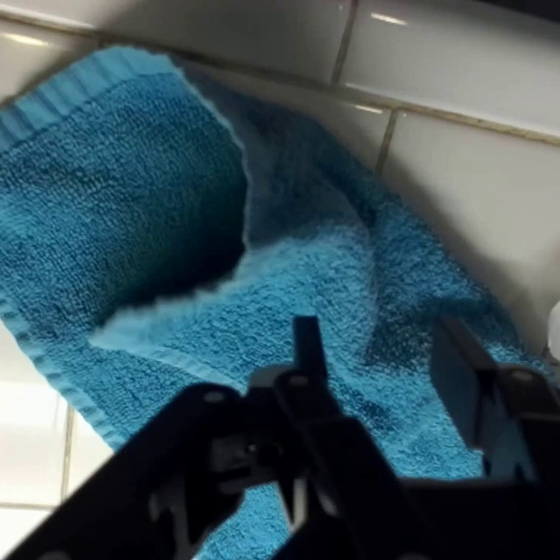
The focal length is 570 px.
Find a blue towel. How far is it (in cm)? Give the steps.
Location: (149, 211)
Edge pixels: (89, 421), (358, 162)
Span in pixels = √((358 - 89)² + (421 - 162)²) = 373 px
Actual span ≈ 15.8 cm
Distance from the camera = focal length × actual span / span in pixels = 570 × 15.8 / 373 = 24.1 cm
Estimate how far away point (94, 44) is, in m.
0.198
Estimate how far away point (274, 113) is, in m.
0.208
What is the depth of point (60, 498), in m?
0.280
